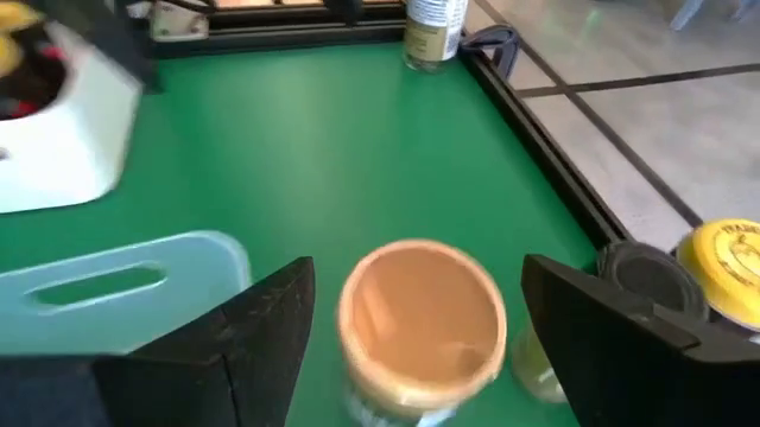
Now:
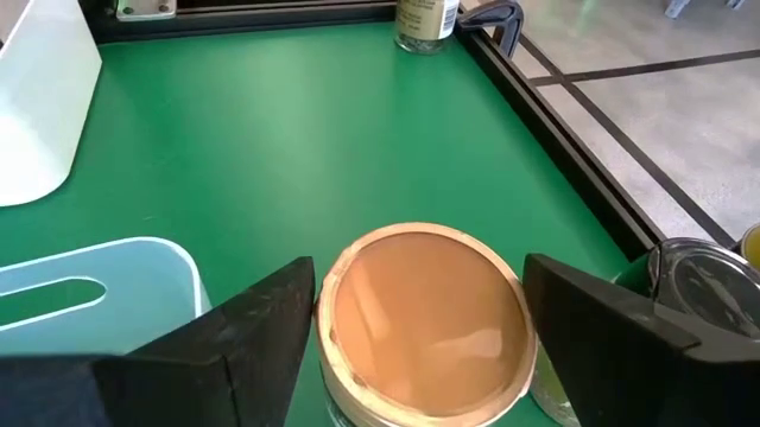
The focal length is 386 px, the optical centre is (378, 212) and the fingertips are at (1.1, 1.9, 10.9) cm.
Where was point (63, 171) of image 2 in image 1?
[116, 175]
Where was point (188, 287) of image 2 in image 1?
[232, 275]
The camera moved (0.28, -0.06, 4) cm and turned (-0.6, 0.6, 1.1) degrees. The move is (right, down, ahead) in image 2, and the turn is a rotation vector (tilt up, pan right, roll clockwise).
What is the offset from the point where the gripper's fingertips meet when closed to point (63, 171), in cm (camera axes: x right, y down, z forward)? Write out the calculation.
Match in image 1: (116, 175)
Lens distortion: small
Corrected for the turn = (116, 175) rotated by (0.6, -0.6, -1.1) degrees = (109, 176)
Disparity in x = 109 − 63 = 46 px
Pixels from centre = 109 − 378 = -269 px
Depth = (focal length × move right − pixels from centre × move ahead) / disparity = (386 × 0.28 − (-269) × 4) / 46 = (108.08 − (-1076)) / 46 = 1184.08 / 46 = 25.7 cm
Right of the camera ≈ -21.2 cm
Down from the camera ≈ -2.8 cm
From the fingertips = (right, down, depth) − fingertips = (-21.2, -2.8, 25.7) − (1.1, 1.9, 10.9) = (-22.3, -4.7, 14.8) cm
Would closing now pinch that exact spot? no
